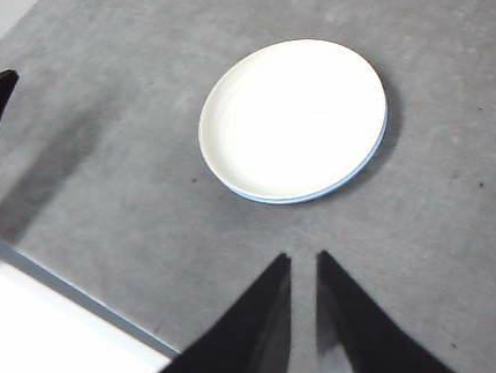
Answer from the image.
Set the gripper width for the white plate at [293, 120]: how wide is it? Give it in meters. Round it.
0.20 m
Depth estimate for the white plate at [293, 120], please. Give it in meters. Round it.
0.57 m
